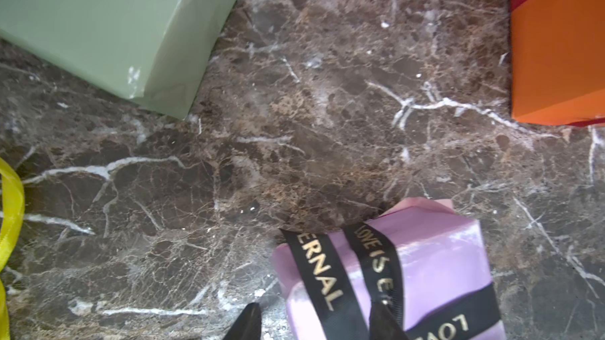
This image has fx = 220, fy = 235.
Prompt: If the gripper moves 30 mm in the direction it points, is it still short of the lilac gift box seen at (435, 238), or not? Return a boolean.
Response: true

Prompt: What is the lateral distance, with direction, from the gripper tips to the lilac gift box? Use millimetres.
Response: right 76 mm

